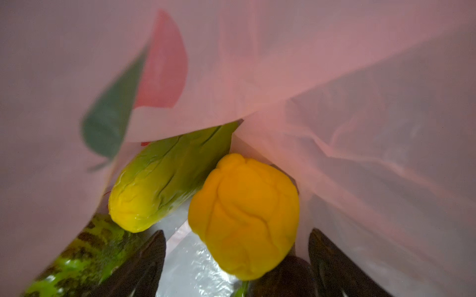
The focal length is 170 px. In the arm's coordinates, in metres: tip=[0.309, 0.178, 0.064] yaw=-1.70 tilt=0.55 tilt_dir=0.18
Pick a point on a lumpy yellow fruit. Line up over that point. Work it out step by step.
Lumpy yellow fruit: pixel (238, 184)
Spot straight below the gripper: (234, 235)
Error right in the image ≈ 0.001 m
Error up in the image ≈ 0.027 m
Image right, in the arm's axes = (cos(yaw), sin(yaw)) = (cos(-1.70), sin(-1.70)) = (-0.129, -0.992)
Image up, in the arm's axes = (-sin(yaw), cos(yaw)) = (0.992, -0.129)
Move = error right × image right + error up × image up = 0.001 × (-0.129, -0.992) + 0.027 × (0.992, -0.129) = (0.027, -0.004) m
Goal = tip + move = (0.309, 0.178) + (0.027, -0.004) = (0.336, 0.174) m
Distance to move = √(0.027² + (-0.004)²) = 0.027 m
Lined up to begin with (within 0.02 m)? 0.027 ≥ 0.02, so no
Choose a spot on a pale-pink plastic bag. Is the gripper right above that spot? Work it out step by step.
Pale-pink plastic bag: pixel (395, 106)
Spot straight below the gripper: (234, 235)
Error right in the image ≈ 0.124 m
Error up in the image ≈ 0.081 m
Image right, in the arm's axes = (cos(yaw), sin(yaw)) = (cos(-1.70), sin(-1.70)) = (-0.129, -0.992)
Image up, in the arm's axes = (-sin(yaw), cos(yaw)) = (0.992, -0.129)
Move = error right × image right + error up × image up = 0.124 × (-0.129, -0.992) + 0.081 × (0.992, -0.129) = (0.064, -0.133) m
Goal = tip + move = (0.309, 0.178) + (0.064, -0.133) = (0.373, 0.045) m
Distance to move = √(0.064² + (-0.133)²) = 0.148 m
Lined up (within 0.02 m)? 0.148 ≥ 0.02, so no
